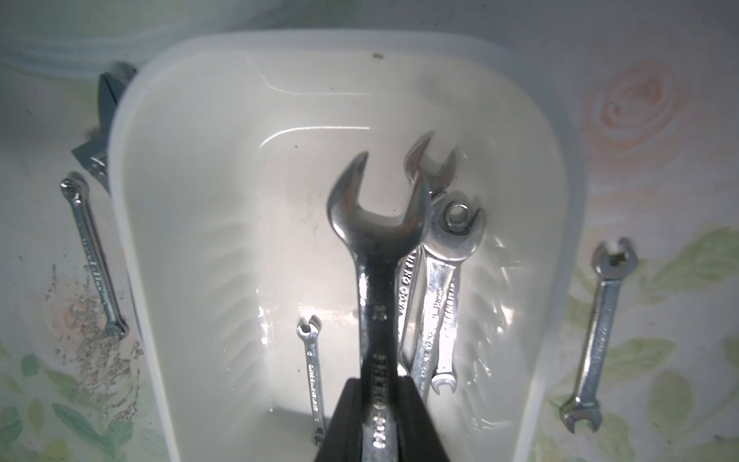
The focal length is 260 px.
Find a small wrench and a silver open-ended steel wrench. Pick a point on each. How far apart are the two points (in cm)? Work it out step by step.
Small wrench: at (612, 266), depth ≈ 14.9 cm
Silver open-ended steel wrench: at (447, 246), depth ≈ 15.3 cm
Gap across the image ≈ 9.4 cm
Depth gap = 15.3 - 14.9 = 0.4 cm
Total distance = √(gap across the image² + depth gap²) = √(9.4² + 0.4²) = 9.4 cm
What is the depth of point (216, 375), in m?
0.15
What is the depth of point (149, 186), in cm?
10.4
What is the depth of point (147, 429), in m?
0.22
